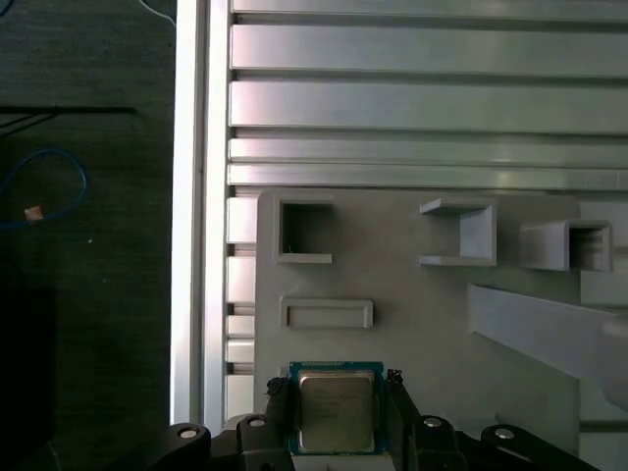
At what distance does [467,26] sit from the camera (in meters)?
0.269

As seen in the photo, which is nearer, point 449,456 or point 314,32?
point 449,456

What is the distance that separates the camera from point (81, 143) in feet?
3.683

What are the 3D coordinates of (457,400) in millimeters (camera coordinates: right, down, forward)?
(96, 106, 256)

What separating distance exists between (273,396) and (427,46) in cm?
24.9

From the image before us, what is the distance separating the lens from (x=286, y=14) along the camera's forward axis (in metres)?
0.269

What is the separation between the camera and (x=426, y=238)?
10.15 inches

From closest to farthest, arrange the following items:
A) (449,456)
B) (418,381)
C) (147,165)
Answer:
(449,456)
(418,381)
(147,165)

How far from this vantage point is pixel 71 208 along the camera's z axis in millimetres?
1115

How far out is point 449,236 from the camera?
0.846 feet

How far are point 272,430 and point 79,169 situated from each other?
4.063 ft

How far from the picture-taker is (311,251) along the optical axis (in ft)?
0.843

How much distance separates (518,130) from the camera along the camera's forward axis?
0.879 ft

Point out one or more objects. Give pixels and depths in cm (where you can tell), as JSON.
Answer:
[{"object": "blue cable", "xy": [84, 183]}, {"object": "cpu", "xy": [337, 410], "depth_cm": 15.0}, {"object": "grey plastic tray", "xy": [423, 333], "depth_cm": 25.6}]

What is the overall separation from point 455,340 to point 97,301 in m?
1.109

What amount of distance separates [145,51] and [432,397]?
1.228m

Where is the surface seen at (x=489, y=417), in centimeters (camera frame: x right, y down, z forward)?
(11.7, 11.7, 25.6)

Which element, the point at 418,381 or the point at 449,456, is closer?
the point at 449,456
